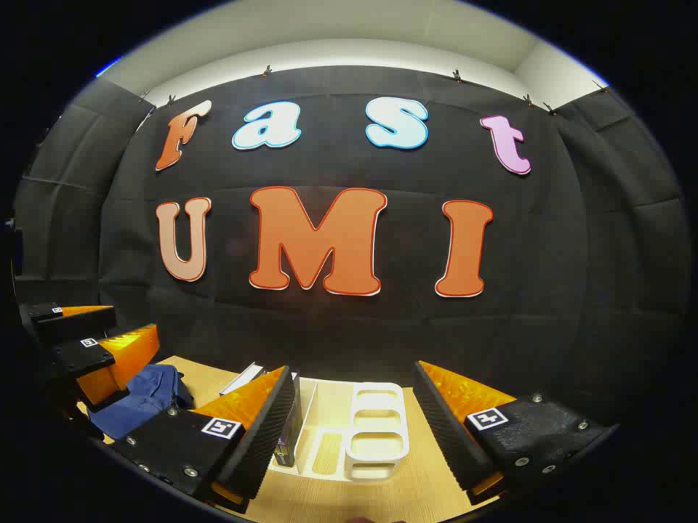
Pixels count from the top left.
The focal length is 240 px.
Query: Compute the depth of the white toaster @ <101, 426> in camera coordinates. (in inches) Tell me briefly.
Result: I don't see the white toaster anywhere in the frame.
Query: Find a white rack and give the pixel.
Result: <378, 428>
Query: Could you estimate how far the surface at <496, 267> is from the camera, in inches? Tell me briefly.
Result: In this image, the depth of the surface at <496, 267> is roughly 22.0 in.
